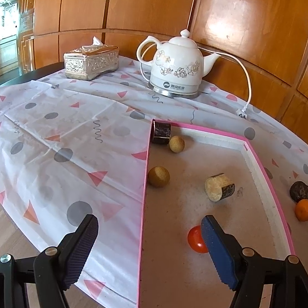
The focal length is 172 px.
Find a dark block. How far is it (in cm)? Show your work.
Pixel: (161, 132)
Edge pixels: (160, 144), (162, 121)
Size in the image = √((162 - 160)² + (144 - 121)²) = 23 px
Real size ≈ 3.6 cm
Distance = focal length · real size / size in the image = 172 · 3.6 / 23 = 26.9 cm
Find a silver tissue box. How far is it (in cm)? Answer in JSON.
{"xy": [91, 62], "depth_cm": 42.2}
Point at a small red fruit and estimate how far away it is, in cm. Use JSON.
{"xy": [195, 240], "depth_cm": 15.3}
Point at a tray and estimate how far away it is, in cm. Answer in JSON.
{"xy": [252, 181], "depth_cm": 24.7}
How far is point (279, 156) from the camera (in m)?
0.333
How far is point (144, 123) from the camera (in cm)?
31.6
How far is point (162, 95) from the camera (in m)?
0.407
